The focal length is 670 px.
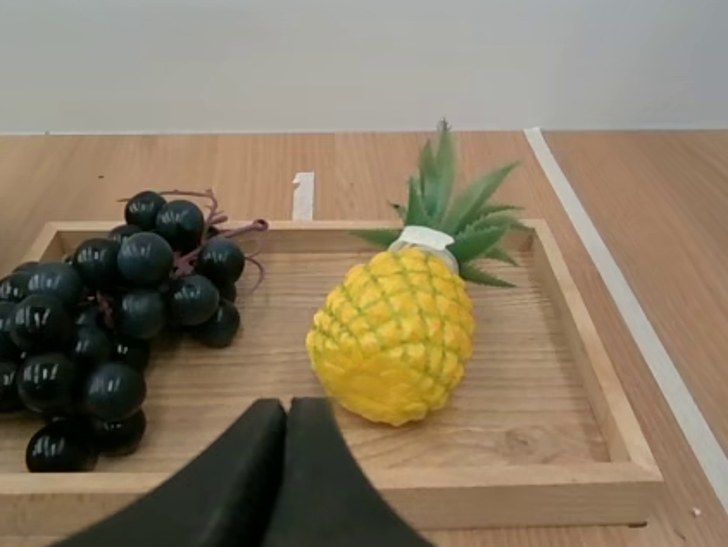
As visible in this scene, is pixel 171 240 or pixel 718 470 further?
pixel 171 240

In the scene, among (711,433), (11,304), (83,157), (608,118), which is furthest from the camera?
(608,118)

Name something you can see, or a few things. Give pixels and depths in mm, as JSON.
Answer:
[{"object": "pineapple", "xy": [397, 325], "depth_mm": 232}, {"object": "grapes", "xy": [106, 316], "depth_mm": 267}]

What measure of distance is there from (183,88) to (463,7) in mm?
197

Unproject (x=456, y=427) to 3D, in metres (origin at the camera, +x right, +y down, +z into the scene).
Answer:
(0.036, 0.060, 0.265)

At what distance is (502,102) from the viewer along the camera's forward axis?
47.4 centimetres

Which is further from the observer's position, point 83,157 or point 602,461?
point 83,157

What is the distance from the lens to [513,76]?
46.2 centimetres

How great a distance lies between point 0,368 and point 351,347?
0.409ft

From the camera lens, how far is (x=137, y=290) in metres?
0.266

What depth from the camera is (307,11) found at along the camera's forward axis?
0.428 meters

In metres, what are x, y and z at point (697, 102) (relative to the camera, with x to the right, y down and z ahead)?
(0.244, -0.125, 0.480)

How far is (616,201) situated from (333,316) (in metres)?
0.242

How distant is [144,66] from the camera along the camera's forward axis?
447 mm

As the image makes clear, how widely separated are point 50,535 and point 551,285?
23.2cm

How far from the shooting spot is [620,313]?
1.072ft

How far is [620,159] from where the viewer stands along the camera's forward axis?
0.454 metres

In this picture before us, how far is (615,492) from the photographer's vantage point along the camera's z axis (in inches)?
8.98
